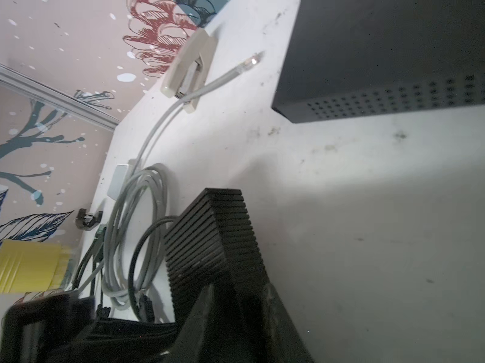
1. Does the direction the gripper faces take it within 0.8cm of the switch located at column 208, row 238? Answer yes or no.
No
2. Estimate how much forward motion is left before the fingertips draw even with the switch located at column 208, row 238.
2.0cm
